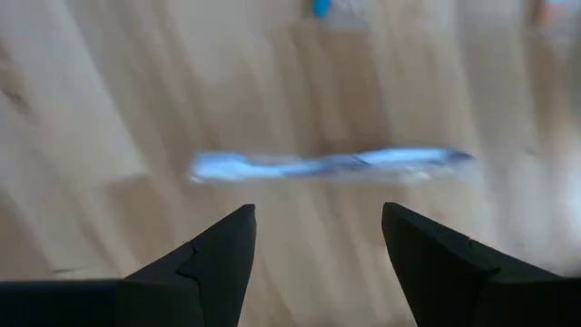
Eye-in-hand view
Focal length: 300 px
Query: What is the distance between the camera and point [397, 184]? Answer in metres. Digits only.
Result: 0.210
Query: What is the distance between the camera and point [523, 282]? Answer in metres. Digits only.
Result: 0.049
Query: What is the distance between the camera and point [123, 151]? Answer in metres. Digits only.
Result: 0.188
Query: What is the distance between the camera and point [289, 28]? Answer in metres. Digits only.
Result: 0.180
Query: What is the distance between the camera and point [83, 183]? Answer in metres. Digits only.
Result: 0.190
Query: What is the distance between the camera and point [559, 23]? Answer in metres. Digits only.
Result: 0.191
